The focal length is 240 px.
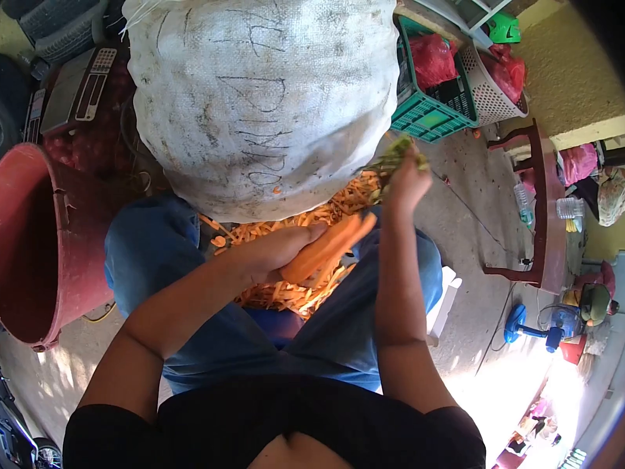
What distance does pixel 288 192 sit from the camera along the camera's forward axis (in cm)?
45.1

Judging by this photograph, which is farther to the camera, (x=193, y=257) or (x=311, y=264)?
(x=193, y=257)

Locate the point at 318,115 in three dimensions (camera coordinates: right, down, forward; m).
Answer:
(0.012, -0.161, 0.299)

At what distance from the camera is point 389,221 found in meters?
0.33

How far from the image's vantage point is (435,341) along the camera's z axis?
3.176ft

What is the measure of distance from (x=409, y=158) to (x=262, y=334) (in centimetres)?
38.9

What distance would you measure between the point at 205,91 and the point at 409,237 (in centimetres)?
32.9

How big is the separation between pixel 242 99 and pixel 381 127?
27.5cm

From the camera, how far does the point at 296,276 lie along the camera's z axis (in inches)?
10.80

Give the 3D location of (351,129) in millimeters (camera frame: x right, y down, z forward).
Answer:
(66, -169, 362)

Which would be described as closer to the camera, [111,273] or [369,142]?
[111,273]

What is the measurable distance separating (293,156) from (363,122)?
5.27 inches

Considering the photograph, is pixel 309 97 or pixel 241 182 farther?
pixel 241 182

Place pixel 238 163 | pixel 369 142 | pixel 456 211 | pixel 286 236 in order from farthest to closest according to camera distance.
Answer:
pixel 456 211 > pixel 369 142 > pixel 238 163 > pixel 286 236

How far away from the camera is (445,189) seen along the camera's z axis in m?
1.01

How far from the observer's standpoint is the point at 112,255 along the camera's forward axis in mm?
265

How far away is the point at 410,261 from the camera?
12.85 inches

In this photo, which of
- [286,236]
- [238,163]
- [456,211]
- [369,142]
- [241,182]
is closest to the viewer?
[286,236]

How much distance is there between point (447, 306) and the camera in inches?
39.96

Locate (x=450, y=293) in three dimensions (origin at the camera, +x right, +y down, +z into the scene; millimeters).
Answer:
(685, 277, 1012)

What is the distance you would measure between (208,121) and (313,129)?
0.14 meters

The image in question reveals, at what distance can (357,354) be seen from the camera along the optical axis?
367mm

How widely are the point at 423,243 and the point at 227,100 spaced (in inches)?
15.90
